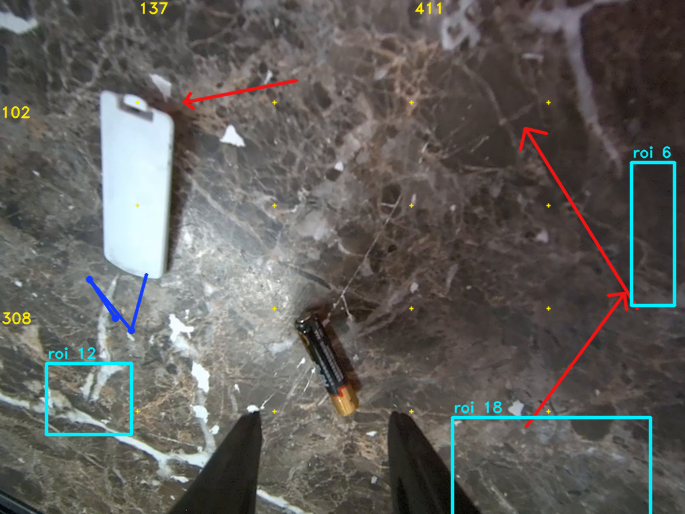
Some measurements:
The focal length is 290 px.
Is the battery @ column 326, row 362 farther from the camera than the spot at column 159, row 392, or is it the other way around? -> spot at column 159, row 392
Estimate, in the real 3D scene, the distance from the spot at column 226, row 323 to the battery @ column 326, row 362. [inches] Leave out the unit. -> 1.8
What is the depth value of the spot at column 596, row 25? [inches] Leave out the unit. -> 3.4
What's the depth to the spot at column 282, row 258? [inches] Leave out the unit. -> 4.4
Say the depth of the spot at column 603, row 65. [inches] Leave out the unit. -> 3.5
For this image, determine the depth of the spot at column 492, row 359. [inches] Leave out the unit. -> 4.6
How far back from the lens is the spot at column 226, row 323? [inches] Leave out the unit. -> 4.7
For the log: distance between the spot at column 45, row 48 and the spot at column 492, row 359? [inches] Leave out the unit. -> 7.6
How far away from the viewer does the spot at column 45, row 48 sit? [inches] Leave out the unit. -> 3.7
